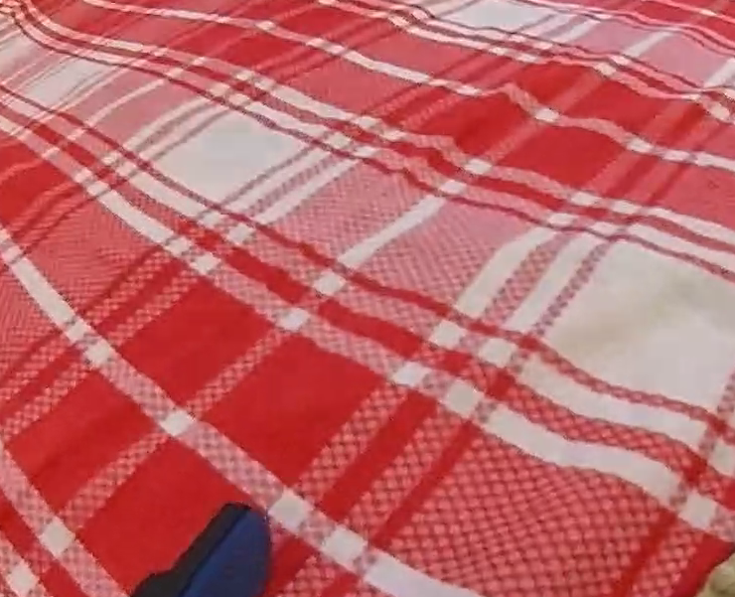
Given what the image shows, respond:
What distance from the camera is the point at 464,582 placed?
4.04 inches

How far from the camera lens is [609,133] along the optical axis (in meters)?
0.20

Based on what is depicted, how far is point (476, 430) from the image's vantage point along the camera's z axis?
0.13 meters

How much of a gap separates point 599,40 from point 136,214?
21.7 centimetres

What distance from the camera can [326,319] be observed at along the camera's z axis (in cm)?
15.7

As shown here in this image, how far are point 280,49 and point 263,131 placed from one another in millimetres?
77

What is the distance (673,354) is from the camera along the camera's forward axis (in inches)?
5.06

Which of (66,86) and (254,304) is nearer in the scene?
(254,304)

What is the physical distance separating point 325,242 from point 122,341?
0.07 metres

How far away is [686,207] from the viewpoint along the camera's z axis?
0.543ft

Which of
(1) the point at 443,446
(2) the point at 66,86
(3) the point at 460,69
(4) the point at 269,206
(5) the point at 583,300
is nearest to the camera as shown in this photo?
(1) the point at 443,446

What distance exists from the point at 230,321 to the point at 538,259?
3.32 inches

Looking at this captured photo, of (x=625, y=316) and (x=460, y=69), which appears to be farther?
(x=460, y=69)

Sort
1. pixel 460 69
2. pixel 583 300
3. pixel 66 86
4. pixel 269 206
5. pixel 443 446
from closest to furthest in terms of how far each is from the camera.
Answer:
pixel 443 446 < pixel 583 300 < pixel 269 206 < pixel 460 69 < pixel 66 86

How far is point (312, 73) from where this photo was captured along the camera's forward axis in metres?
0.26

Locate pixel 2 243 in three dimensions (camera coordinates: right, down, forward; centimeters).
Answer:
(-14.1, -2.2, 20.0)

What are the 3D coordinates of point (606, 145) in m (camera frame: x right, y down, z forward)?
(0.081, -0.055, 0.197)

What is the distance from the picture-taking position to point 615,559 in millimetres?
99

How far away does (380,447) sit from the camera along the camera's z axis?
127 mm

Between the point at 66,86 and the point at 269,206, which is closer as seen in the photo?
the point at 269,206

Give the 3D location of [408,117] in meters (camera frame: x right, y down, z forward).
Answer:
(0.013, -0.068, 0.223)

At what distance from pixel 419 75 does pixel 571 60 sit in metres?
0.07

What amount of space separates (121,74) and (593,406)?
0.28 m
